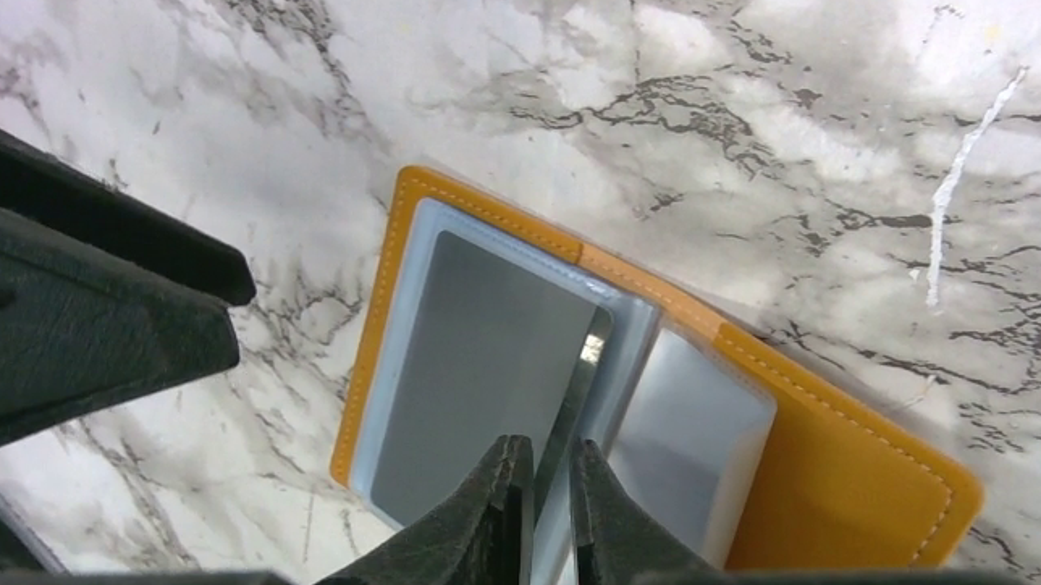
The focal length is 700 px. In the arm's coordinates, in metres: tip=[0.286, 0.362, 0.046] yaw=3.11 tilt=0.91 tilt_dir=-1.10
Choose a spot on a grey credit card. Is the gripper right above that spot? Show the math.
Grey credit card: at (467, 377)
Where the gripper would land: (617, 428)
Error right in the image: about -0.038 m
Error up in the image: about 0.012 m
Image right, in the arm's axes = (cos(yaw), sin(yaw)) = (cos(3.11), sin(3.11)) = (-1.000, 0.032)
Image up, in the arm's axes = (-sin(yaw), cos(yaw)) = (-0.032, -1.000)
Move = error right * image right + error up * image up = -0.038 * (-1.000, 0.032) + 0.012 * (-0.032, -1.000) = (0.038, -0.013) m
Goal = tip + move = (0.286, 0.362) + (0.038, -0.013) = (0.324, 0.349) m
Distance to move = sqrt(0.038^2 + (-0.013)^2) = 0.040 m
Lined up (within 0.02 m)? 0.040 >= 0.02, so no
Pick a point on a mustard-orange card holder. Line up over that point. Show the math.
Mustard-orange card holder: at (841, 472)
Where the gripper would land: (617, 428)
Error right in the image: about 0.054 m
Error up in the image: about -0.003 m
Image right, in the arm's axes = (cos(yaw), sin(yaw)) = (cos(3.11), sin(3.11)) = (-1.000, 0.032)
Image up, in the arm's axes = (-sin(yaw), cos(yaw)) = (-0.032, -1.000)
Move = error right * image right + error up * image up = 0.054 * (-1.000, 0.032) + (-0.003) * (-0.032, -1.000) = (-0.054, 0.005) m
Goal = tip + move = (0.286, 0.362) + (-0.054, 0.005) = (0.232, 0.367) m
Distance to move = sqrt((-0.054)^2 + 0.005^2) = 0.054 m
Lined up before the move (within 0.02 m)? 0.054 >= 0.02, so no
